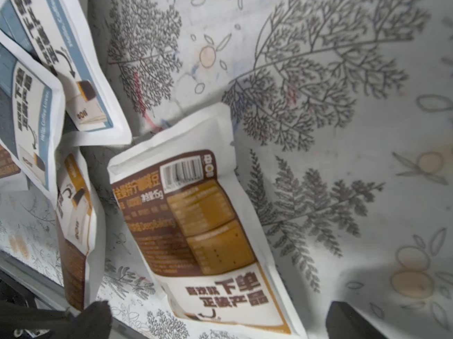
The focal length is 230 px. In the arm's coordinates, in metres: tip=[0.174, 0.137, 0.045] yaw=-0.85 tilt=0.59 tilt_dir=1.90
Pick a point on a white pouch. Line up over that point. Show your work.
White pouch: pixel (183, 201)
Where the gripper would land: (237, 292)
Error right in the picture ~ -0.022 m
Error up in the picture ~ 0.040 m
Picture right, in the arm's axes = (cos(yaw), sin(yaw)) = (cos(-0.85), sin(-0.85)) = (0.660, -0.751)
Picture up, in the arm's axes = (-sin(yaw), cos(yaw)) = (0.751, 0.660)
Move = error right * picture right + error up * picture up = -0.022 * (0.660, -0.751) + 0.040 * (0.751, 0.660) = (0.016, 0.043) m
Target = tip + move = (0.174, 0.137) + (0.016, 0.043) = (0.190, 0.180) m
Distance to move = sqrt(0.016**2 + 0.043**2) = 0.046 m
Lined up before the move (within 0.02 m)? 0.046 >= 0.02, so no
